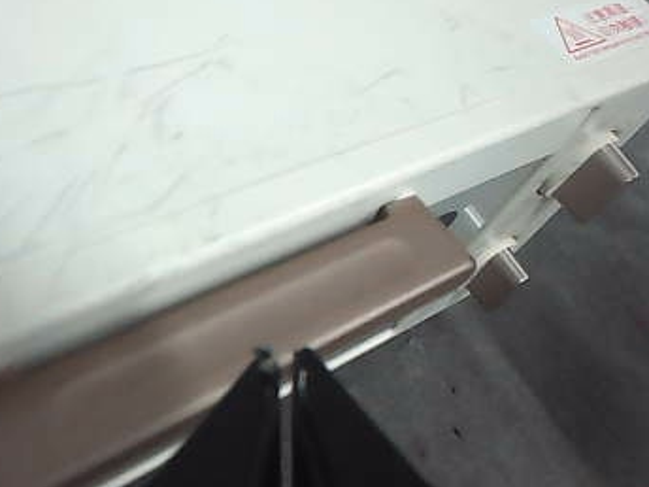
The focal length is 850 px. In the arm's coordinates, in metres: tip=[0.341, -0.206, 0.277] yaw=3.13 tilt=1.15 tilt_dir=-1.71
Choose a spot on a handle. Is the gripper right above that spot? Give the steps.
Handle: at (180, 370)
Spot straight below the gripper: (225, 463)
Gap right in the picture: about -0.009 m
Gap up in the picture: about 0.026 m
Picture right, in the arm's axes = (cos(yaw), sin(yaw)) = (cos(3.13), sin(3.13)) = (-1.000, 0.012)
Picture up, in the arm's axes = (-sin(yaw), cos(yaw)) = (-0.012, -1.000)
Move = gap right * picture right + gap up * picture up = -0.009 * (-1.000, 0.012) + 0.026 * (-0.012, -1.000) = (0.009, -0.026) m
Goal = tip + move = (0.341, -0.206) + (0.009, -0.026) = (0.350, -0.232) m
Length of the move = sqrt(0.009^2 + (-0.026)^2) = 0.028 m
Lined up (within 0.02 m)? 0.028 >= 0.02, so no
